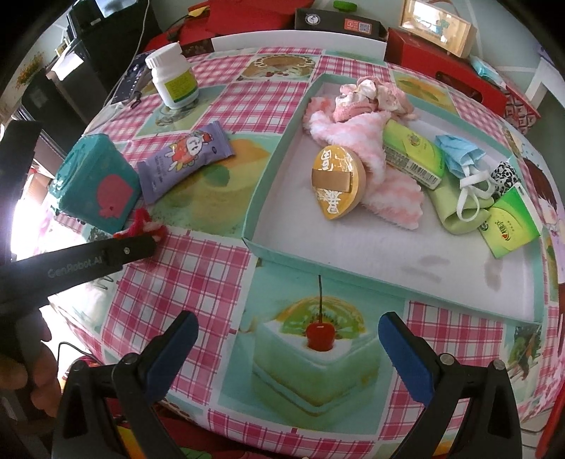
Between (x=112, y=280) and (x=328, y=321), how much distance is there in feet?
0.655

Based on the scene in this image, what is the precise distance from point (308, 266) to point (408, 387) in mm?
91

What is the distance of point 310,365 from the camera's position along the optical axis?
0.418 ft

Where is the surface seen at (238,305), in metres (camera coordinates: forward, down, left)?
(0.147, 0.040, 0.034)

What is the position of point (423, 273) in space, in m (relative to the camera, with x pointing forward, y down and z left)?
(0.141, 0.018, -0.105)

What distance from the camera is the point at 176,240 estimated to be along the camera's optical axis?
169mm

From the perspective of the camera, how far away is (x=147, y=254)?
148 millimetres

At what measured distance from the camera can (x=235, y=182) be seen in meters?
0.182

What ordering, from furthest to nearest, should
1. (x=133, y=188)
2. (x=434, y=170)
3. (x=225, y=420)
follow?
(x=133, y=188)
(x=434, y=170)
(x=225, y=420)

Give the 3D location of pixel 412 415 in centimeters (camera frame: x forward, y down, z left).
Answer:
(10.3, 12.2, -9.2)

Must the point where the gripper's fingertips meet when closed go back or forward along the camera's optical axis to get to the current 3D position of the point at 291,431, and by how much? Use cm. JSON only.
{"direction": "back", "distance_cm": 2.0}

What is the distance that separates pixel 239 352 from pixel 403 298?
12.1cm

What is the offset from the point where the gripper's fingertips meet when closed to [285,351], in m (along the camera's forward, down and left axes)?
(0.003, 0.031, 0.002)

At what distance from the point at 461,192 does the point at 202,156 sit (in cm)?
22.4

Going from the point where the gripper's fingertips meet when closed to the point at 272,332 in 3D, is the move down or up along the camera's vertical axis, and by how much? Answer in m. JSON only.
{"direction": "down", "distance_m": 0.020}

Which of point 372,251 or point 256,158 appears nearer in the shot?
point 372,251

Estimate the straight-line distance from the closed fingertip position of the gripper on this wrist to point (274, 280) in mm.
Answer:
28

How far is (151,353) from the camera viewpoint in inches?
2.59

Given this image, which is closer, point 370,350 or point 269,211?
point 370,350

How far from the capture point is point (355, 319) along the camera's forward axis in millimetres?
137

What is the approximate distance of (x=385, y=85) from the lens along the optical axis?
140 mm

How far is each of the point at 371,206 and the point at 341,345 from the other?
0.320ft

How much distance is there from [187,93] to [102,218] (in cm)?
20.9

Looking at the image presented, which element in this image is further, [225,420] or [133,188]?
[133,188]

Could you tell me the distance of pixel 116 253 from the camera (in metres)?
0.115

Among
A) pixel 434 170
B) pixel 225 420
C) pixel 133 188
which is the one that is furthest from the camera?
pixel 133 188

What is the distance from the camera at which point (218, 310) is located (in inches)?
5.76
